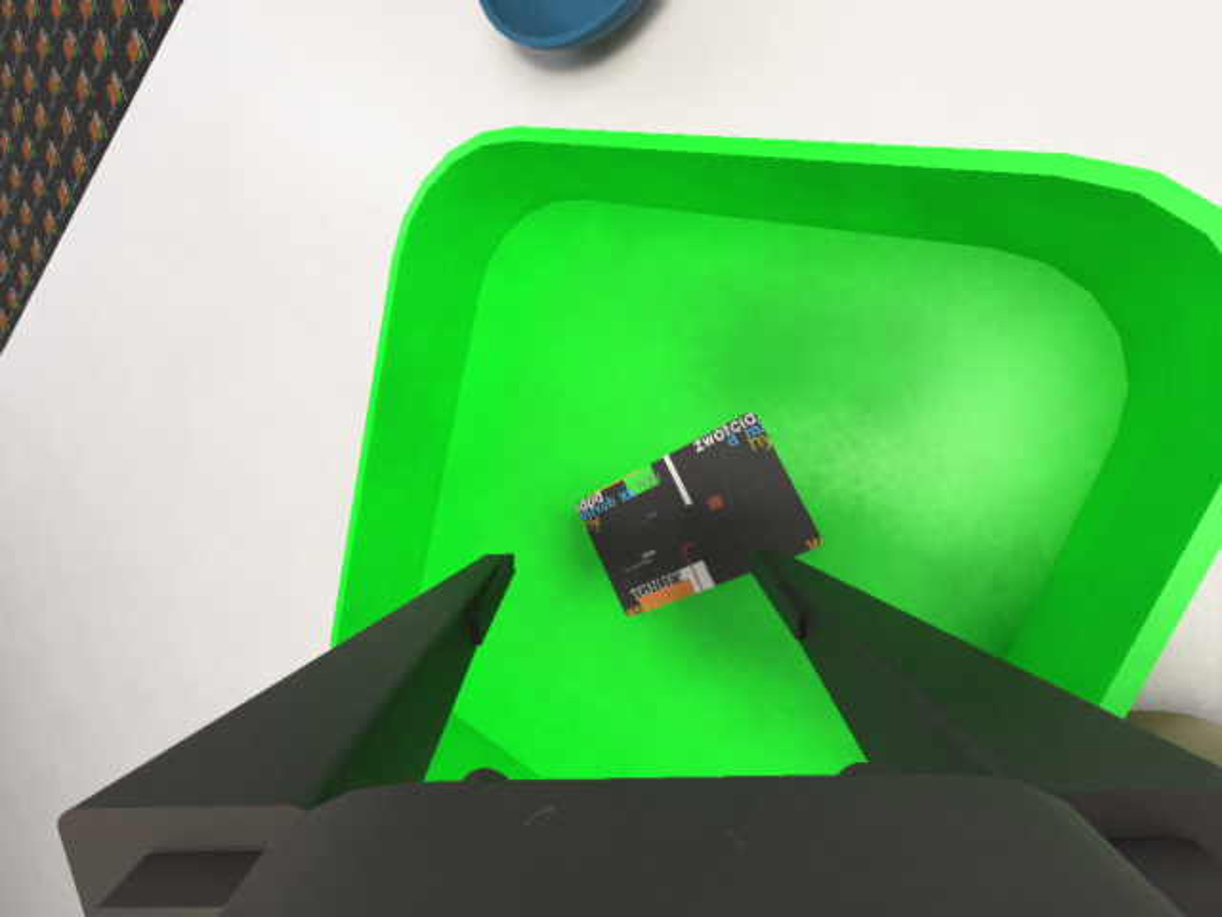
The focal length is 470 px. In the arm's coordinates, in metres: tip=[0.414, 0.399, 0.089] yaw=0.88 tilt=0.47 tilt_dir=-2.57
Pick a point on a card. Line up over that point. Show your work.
Card: at (695, 516)
Going straight down, the gripper lands at: (683, 525)
Offset right in the picture ≈ 0.005 m
Offset up in the picture ≈ 0.003 m
Picture right, in the arm's axes = (cos(yaw), sin(yaw)) = (cos(0.88), sin(0.88)) = (0.637, 0.771)
Picture up, in the arm's axes = (-sin(yaw), cos(yaw)) = (-0.771, 0.637)
Move = offset right × picture right + offset up × picture up = 0.005 × (0.637, 0.771) + 0.003 × (-0.771, 0.637) = (0.001, 0.006) m
Goal = tip + move = (0.414, 0.399) + (0.001, 0.006) = (0.415, 0.405) m
Length of the move = √(0.001² + 0.006²) = 0.006 m
Already lined up (within 0.02 m)? 0.006 < 0.02, so yes
